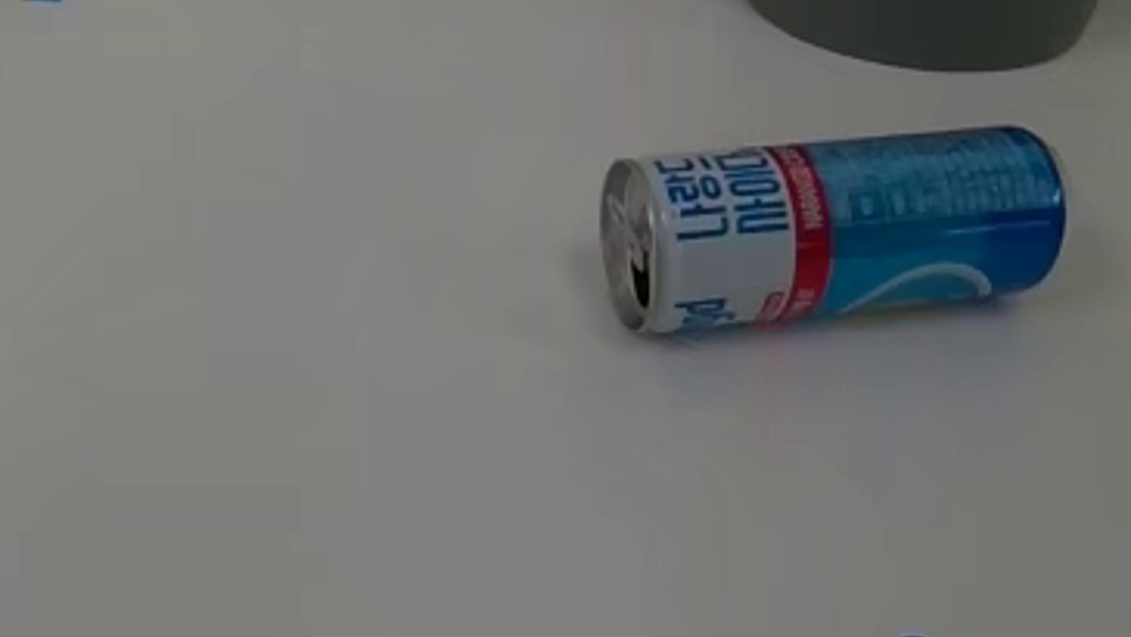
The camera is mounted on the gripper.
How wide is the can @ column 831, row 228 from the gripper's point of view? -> 0.053 m
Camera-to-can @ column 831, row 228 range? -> 0.349 m
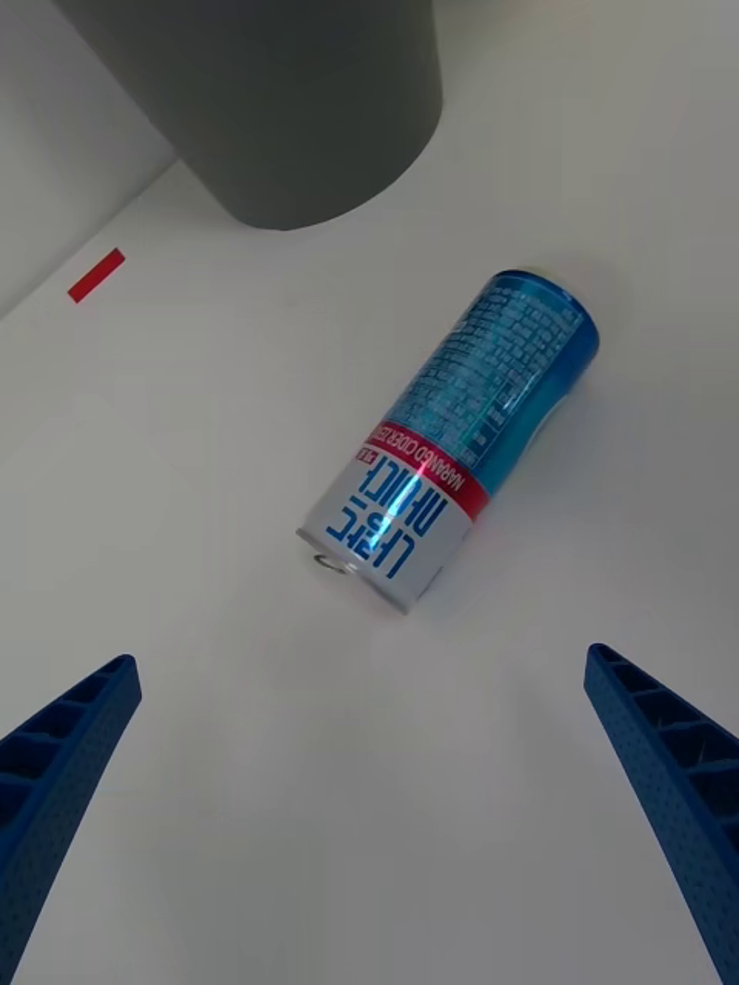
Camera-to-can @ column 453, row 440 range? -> 0.211 m
